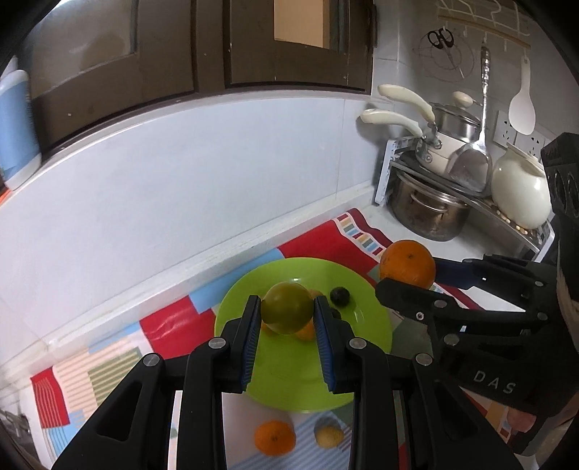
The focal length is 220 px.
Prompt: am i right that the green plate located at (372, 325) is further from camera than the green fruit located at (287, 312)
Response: Yes

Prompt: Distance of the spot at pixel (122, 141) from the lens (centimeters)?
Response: Its depth is about 15.2 centimeters.

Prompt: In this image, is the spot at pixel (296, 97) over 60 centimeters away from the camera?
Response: No

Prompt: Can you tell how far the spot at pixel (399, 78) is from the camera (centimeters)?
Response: The depth is 33.9 centimeters.

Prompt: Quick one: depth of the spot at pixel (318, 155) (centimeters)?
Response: That's 33.1 centimeters.

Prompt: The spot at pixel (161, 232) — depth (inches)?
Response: It's 9.2 inches away.

